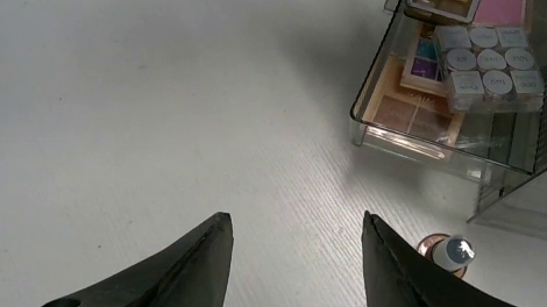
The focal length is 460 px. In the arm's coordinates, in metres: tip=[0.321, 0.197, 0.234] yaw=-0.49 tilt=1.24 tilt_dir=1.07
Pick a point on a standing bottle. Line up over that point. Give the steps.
Standing bottle: at (449, 252)
Spot straight below the gripper: (305, 293)
Error right in the image ≈ 0.086 m
Error up in the image ≈ 0.013 m
Image right, in the arm's axes = (cos(yaw), sin(yaw)) = (cos(-0.49), sin(-0.49)) = (0.882, -0.471)
Image up, in the arm's axes = (-sin(yaw), cos(yaw)) = (0.471, 0.882)
Move = error right · image right + error up · image up = 0.086 · (0.882, -0.471) + 0.013 · (0.471, 0.882) = (0.082, -0.029) m
New position = tip + move = (0.321, 0.197) + (0.082, -0.029) = (0.403, 0.168) m
Length of the move = √(0.082² + (-0.029)²) = 0.087 m
Lined up to begin with (within 0.02 m)? 0.087 ≥ 0.02, so no
